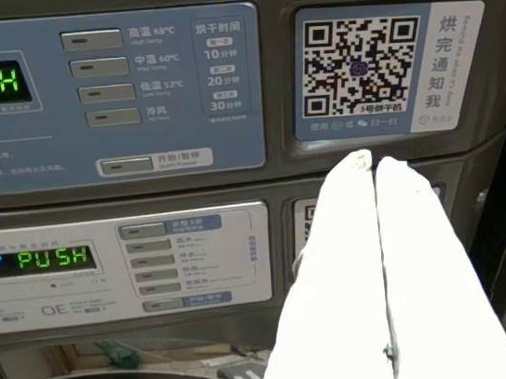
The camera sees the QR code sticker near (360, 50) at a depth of 0.330m.
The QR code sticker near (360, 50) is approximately 0.062m in width.
